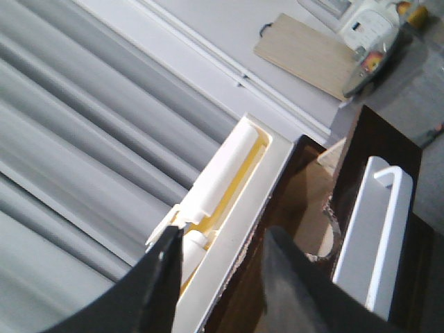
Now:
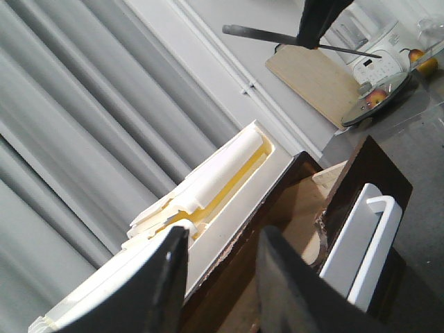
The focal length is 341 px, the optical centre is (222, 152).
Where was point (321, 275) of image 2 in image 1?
[339, 265]
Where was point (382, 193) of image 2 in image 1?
[389, 164]
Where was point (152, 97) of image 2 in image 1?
[148, 109]
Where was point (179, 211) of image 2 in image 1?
[186, 223]
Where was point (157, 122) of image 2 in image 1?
[158, 133]
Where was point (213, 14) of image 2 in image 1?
[191, 13]
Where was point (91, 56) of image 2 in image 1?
[79, 82]
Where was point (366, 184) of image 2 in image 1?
[370, 158]
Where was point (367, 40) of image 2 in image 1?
[350, 3]
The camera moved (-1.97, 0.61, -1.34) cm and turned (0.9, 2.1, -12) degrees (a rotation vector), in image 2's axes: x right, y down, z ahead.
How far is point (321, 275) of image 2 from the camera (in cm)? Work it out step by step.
Match in image 1: (339, 265)
Lens distortion: small
Without the rotation = (339, 265) rotated by (-0.9, -2.1, 12) degrees = (300, 290)
Parallax in x = 300 − 321 = -21 px
Pixels from centre = 300 − 222 = 78 px
Depth = (focal length × move right − pixels from centre × move ahead) ÷ parallax = (341 × (-1.97) − 78 × (-1.34)) ÷ (-21) = (-671.77 − (-104.52)) ÷ (-21) = -567.25 ÷ (-21) = 27.0 cm
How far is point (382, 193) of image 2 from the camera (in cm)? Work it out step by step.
Match in image 1: (389, 164)
Lens distortion: small
Without the rotation = (389, 164) rotated by (-0.9, -2.1, 12) degrees = (368, 202)
Parallax in x = 368 − 382 = -14 px
Pixels from centre = 368 − 222 = 146 px
Depth = (focal length × move right − pixels from centre × move ahead) ÷ parallax = (341 × (-1.97) − 146 × (-1.34)) ÷ (-14) = (-671.77 − (-195.64)) ÷ (-14) = -476.13 ÷ (-14) = 34.0 cm
